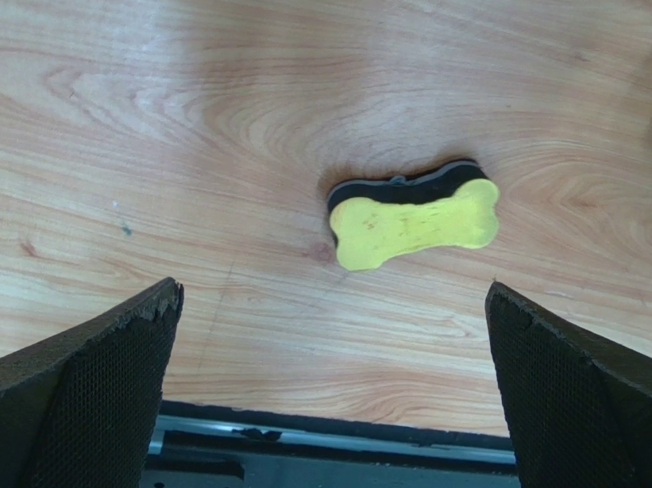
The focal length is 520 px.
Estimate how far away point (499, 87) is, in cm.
21.3
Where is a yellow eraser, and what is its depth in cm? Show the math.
Location: (400, 216)
Edge pixels: (332, 230), (497, 199)
Size in the image = √((497 - 332)² + (230 - 199)²) = 168 px
Physical size ≈ 7.2 cm
Distance from the camera = focal length · physical size / size in the image = 520 · 7.2 / 168 = 22.3 cm
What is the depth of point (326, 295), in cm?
26.2
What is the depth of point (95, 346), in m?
0.10
